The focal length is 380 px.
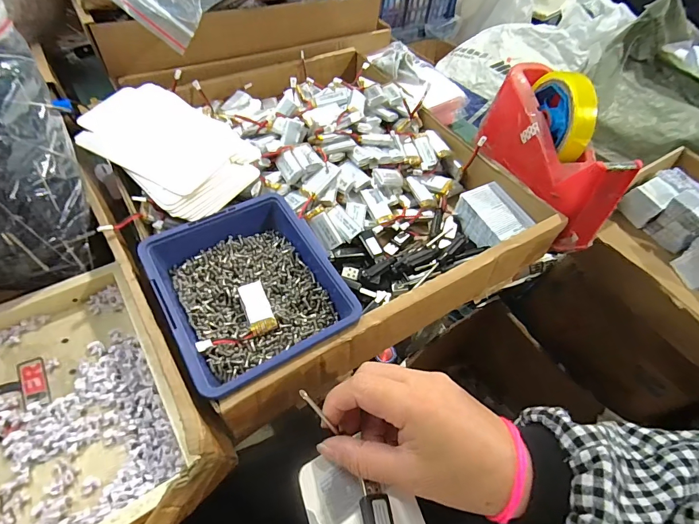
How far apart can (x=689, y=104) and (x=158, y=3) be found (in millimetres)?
1259

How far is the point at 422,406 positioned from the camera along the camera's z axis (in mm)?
209

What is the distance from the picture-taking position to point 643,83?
103.4 cm

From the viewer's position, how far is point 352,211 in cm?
38.2

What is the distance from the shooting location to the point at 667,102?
3.308 feet

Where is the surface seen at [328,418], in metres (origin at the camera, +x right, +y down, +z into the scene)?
(-0.013, 0.096, 0.234)

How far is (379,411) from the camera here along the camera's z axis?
21.7cm

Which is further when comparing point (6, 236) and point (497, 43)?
point (497, 43)

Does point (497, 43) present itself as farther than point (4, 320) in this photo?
Yes

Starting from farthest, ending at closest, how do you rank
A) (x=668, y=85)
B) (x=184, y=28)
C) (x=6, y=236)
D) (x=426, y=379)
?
1. (x=668, y=85)
2. (x=184, y=28)
3. (x=6, y=236)
4. (x=426, y=379)

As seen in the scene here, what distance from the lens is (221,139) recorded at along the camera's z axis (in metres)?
0.374

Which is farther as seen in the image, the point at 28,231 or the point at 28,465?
the point at 28,231

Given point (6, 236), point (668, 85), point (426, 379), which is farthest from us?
point (668, 85)

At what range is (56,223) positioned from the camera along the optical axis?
0.987ft

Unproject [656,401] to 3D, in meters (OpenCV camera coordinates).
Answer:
(0.535, 0.243, 0.667)

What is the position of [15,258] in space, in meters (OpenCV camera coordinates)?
(-0.250, -0.002, 0.286)

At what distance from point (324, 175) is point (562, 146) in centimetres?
24.0

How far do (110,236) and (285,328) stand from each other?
0.528ft

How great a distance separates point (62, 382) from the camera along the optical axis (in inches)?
11.07

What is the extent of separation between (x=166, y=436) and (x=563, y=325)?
0.756m

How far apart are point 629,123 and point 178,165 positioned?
45.83 inches

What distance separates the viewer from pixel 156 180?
0.331m

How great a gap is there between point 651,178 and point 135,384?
0.829 metres
